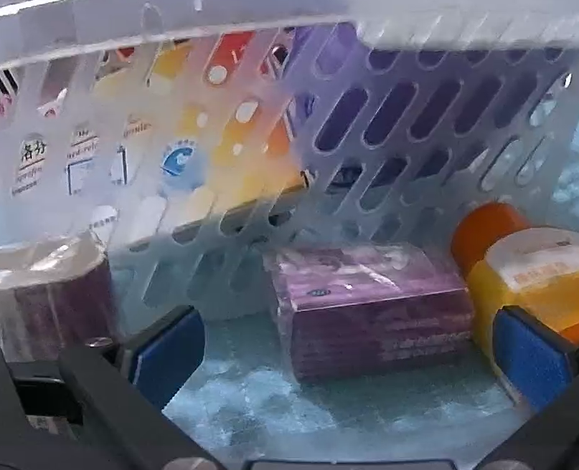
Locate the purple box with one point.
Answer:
(372, 307)

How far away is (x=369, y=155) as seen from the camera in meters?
0.18

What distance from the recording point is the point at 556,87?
179 mm

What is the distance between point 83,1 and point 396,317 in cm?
12.9

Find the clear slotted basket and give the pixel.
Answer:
[232,84]

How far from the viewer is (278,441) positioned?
6.35 inches

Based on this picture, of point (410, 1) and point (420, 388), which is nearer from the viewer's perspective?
point (410, 1)

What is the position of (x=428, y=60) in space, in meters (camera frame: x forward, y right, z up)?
(0.159, 0.044, 0.055)

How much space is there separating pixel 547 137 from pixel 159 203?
150 mm

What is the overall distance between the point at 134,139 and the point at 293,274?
0.07 m

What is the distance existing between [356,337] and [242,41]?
97 mm

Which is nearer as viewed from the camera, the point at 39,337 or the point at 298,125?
the point at 39,337

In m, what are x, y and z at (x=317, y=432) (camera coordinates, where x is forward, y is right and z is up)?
(0.163, 0.008, -0.063)

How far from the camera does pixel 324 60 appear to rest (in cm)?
15.2

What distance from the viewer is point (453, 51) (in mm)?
158

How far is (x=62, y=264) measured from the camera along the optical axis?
133mm

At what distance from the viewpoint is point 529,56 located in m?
0.17

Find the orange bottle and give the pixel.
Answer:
(548, 278)

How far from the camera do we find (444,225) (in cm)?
20.8

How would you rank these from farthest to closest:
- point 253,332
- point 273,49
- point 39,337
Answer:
point 253,332, point 273,49, point 39,337
